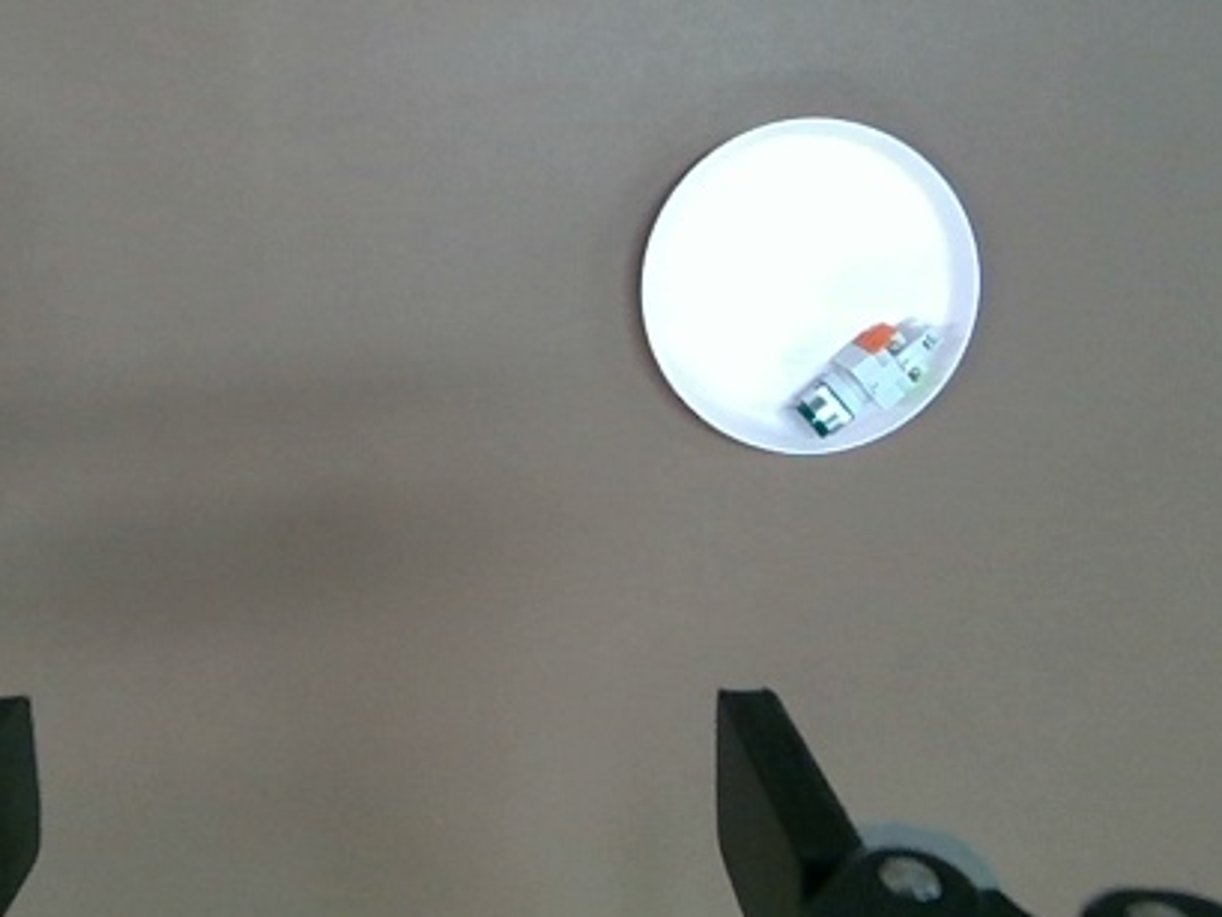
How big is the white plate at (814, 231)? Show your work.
Actual span ~ 18.5 cm
Edge pixels: (643, 286), (978, 286)
Span in pixels = 978 - 643 = 335 px
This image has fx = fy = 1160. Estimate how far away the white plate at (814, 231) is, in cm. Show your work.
Distance = focal length * actual span / span in pixels = 1160 * 18.5 / 335 = 64.1 cm
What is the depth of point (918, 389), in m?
0.632
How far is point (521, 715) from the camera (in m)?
0.679
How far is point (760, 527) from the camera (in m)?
0.665
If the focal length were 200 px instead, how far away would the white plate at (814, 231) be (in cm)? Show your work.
Distance = focal length * actual span / span in pixels = 200 * 18.5 / 335 = 11.0 cm
